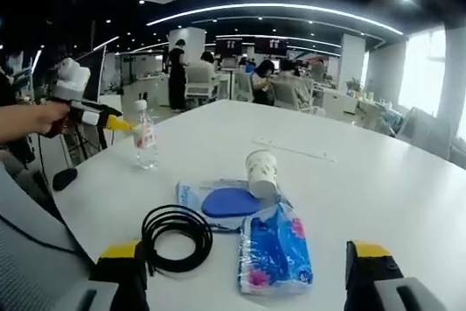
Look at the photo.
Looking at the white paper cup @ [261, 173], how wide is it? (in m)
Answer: 0.060 m
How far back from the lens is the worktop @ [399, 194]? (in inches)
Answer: 15.9 in
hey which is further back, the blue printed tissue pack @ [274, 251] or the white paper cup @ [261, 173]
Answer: the white paper cup
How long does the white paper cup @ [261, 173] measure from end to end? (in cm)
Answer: 10.1 cm
